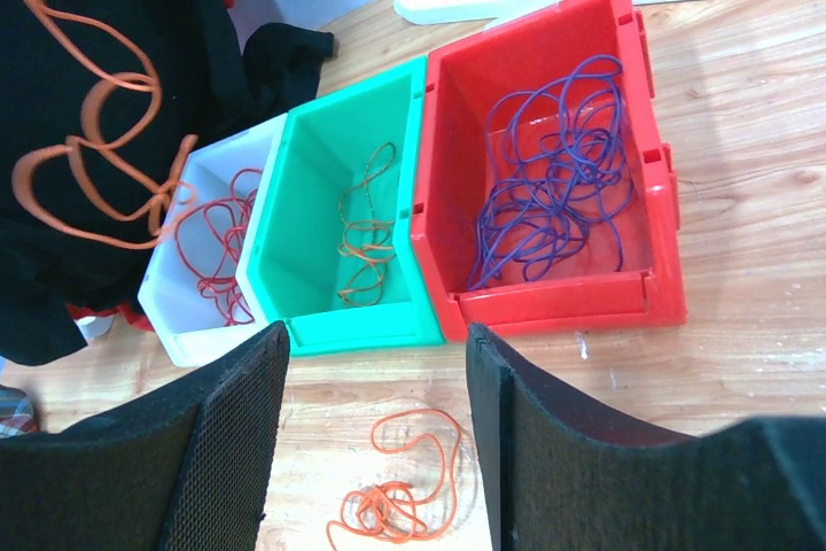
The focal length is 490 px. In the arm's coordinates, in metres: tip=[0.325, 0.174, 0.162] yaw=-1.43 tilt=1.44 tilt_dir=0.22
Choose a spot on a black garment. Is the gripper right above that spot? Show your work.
Black garment: pixel (2, 86)
Going straight down, the gripper lands at: (534, 440)
Gap right in the image ≈ -0.277 m
Gap up in the image ≈ 0.227 m
Image right, in the arm's axes = (cos(yaw), sin(yaw)) = (cos(-1.43), sin(-1.43)) = (0.140, -0.990)
Image up, in the arm's axes = (-sin(yaw), cos(yaw)) = (0.990, 0.140)
Move = gap right × image right + gap up × image up = -0.277 × (0.140, -0.990) + 0.227 × (0.990, 0.140) = (0.186, 0.306) m
Goal = tip + move = (0.325, 0.174) + (0.186, 0.306) = (0.511, 0.480) m
Length of the move = √(0.186² + 0.306²) = 0.358 m
Lined up (within 0.02 m)? 0.358 ≥ 0.02, so no
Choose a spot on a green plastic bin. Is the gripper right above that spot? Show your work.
Green plastic bin: pixel (340, 126)
Going straight down, the gripper lands at: (534, 440)
Gap right in the image ≈ -0.097 m
Gap up in the image ≈ 0.229 m
Image right, in the arm's axes = (cos(yaw), sin(yaw)) = (cos(-1.43), sin(-1.43)) = (0.140, -0.990)
Image up, in the arm's axes = (-sin(yaw), cos(yaw)) = (0.990, 0.140)
Move = gap right × image right + gap up × image up = -0.097 × (0.140, -0.990) + 0.229 × (0.990, 0.140) = (0.213, 0.128) m
Goal = tip + move = (0.325, 0.174) + (0.213, 0.128) = (0.538, 0.302) m
Length of the move = √(0.213² + 0.128²) = 0.249 m
Lined up (within 0.02 m)? 0.249 ≥ 0.02, so no
